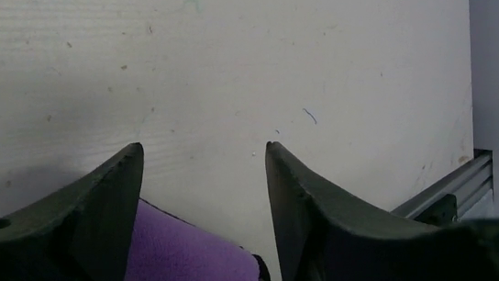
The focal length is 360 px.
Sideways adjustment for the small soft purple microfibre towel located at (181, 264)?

Something like 0.6 inches left.

